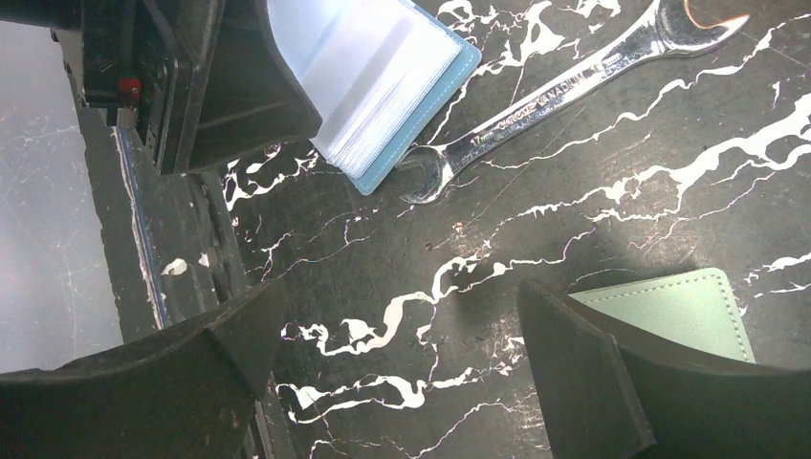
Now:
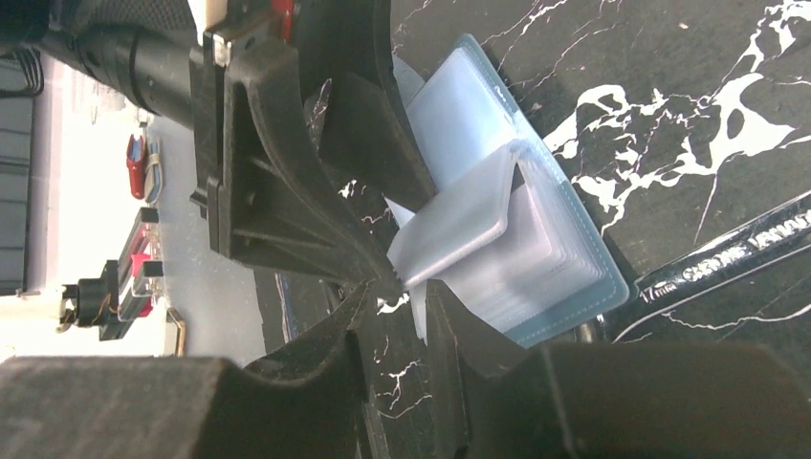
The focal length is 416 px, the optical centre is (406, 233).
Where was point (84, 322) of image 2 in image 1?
out of view
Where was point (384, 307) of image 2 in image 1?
[258, 189]
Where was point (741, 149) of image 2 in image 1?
[537, 50]
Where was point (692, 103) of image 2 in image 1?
[513, 17]
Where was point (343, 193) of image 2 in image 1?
hidden
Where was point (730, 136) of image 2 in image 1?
[532, 41]
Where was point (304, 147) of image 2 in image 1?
out of view
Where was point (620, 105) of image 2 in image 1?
[467, 15]
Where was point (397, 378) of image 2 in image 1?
[269, 251]
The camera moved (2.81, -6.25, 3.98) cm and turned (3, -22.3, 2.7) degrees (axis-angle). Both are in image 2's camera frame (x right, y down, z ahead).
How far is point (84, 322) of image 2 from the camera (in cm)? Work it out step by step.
In image 1: out of view, so can't triangulate
Estimated depth ~ 91.1 cm
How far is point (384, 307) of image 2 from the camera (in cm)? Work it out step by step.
In image 1: (258, 189)
Lens distortion: small
Corrected for the turn = (258, 189) rotated by (-3, 22.3, -2.7) degrees = (425, 216)
Shift in y = 216 - 307 = -91 px
Pixels from centre = 216 - 233 = -17 px
Depth = (focal length * move down - pixels from centre * move ahead) / shift = (416 * (-6.25) - (-17) * 3.98) / (-91) = (-2600 - (-67.66)) / (-91) = -2532.34 / (-91) = 27.8 cm
